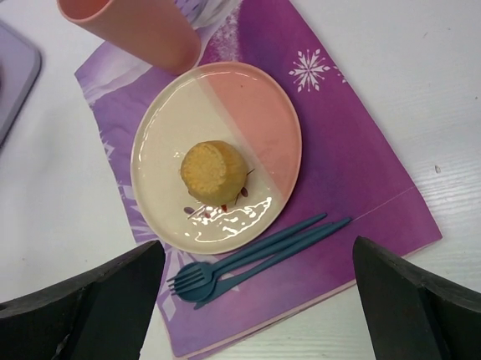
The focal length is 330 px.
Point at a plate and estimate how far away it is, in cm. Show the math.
Pixel: (229, 102)
Endpoints: (172, 245), (260, 70)
Span in pixels = √((260 - 172)² + (245 - 70)²) = 196 px
True span ≈ 20.7 cm
Depth = focal length · true span / span in pixels = 330 · 20.7 / 196 = 34.9 cm
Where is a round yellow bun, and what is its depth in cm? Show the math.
Pixel: (212, 169)
Endpoints: (186, 154), (240, 189)
Span in pixels = √((240 - 186)² + (189 - 154)²) = 64 px
True span ≈ 6.4 cm
Depth = focal length · true span / span in pixels = 330 · 6.4 / 64 = 33.0 cm
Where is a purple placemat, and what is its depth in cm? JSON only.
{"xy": [352, 175], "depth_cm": 29.9}
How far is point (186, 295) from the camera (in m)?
0.35
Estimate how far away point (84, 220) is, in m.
0.43
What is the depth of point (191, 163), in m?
0.32
